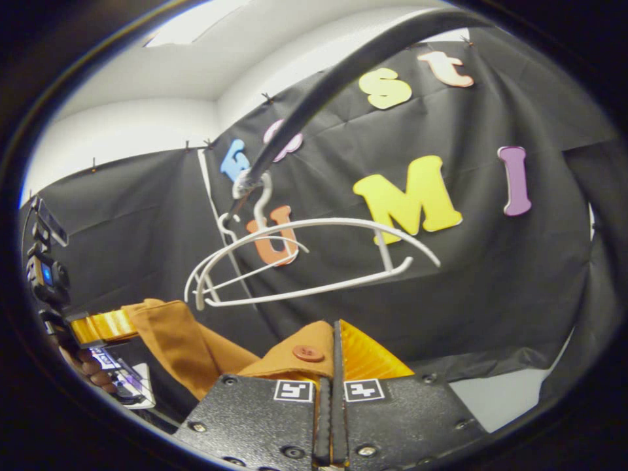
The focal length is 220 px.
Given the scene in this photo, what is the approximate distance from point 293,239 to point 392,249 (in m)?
0.451

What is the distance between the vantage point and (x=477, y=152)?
544 millimetres

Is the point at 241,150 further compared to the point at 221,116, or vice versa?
the point at 221,116

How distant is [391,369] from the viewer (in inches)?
2.80

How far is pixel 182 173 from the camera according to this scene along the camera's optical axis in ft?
3.025

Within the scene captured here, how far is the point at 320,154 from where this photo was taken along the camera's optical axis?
846mm

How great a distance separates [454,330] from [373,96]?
4.104 feet

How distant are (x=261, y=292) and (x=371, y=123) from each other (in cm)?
109.1

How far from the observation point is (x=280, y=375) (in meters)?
0.071

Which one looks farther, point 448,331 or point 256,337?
point 256,337

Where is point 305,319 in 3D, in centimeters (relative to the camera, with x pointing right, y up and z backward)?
(-5.1, -48.8, -99.7)

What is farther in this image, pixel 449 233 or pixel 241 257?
pixel 241 257

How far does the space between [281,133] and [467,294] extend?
92.2cm

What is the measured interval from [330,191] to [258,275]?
2.068 ft

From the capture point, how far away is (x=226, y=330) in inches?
37.85

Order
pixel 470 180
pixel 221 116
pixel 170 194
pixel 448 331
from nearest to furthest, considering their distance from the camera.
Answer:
pixel 470 180 → pixel 448 331 → pixel 170 194 → pixel 221 116

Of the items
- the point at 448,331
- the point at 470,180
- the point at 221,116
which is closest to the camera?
the point at 470,180

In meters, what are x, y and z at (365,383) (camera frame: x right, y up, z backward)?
(0.018, -0.063, -0.059)

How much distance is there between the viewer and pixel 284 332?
1003 mm

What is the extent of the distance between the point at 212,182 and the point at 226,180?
7.3 cm

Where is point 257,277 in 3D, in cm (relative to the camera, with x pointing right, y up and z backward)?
(-31.3, -25.6, -109.9)

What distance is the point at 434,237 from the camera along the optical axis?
702 millimetres

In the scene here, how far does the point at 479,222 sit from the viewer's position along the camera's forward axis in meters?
0.600
